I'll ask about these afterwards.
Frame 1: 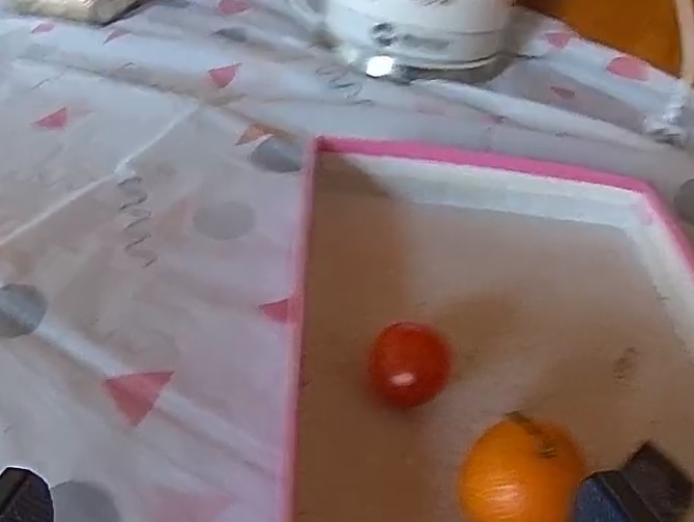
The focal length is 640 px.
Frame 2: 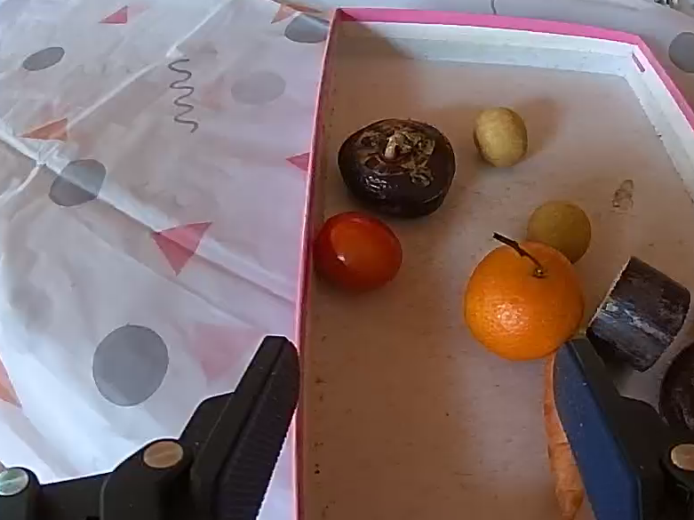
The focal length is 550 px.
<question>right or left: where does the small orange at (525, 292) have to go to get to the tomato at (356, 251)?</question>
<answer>left</answer>
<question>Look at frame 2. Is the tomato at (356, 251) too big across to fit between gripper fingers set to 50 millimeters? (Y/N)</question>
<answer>N</answer>
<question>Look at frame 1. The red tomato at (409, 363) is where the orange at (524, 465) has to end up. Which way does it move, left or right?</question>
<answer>left</answer>
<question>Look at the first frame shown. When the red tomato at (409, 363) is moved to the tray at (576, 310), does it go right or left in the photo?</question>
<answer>right</answer>
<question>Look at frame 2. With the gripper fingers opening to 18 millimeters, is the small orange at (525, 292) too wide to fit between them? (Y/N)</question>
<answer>Y</answer>
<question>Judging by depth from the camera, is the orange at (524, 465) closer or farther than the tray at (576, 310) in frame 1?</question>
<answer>closer</answer>
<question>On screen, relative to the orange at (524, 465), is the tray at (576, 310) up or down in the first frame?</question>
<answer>up</answer>
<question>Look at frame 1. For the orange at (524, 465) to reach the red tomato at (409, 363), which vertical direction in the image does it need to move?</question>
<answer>up</answer>
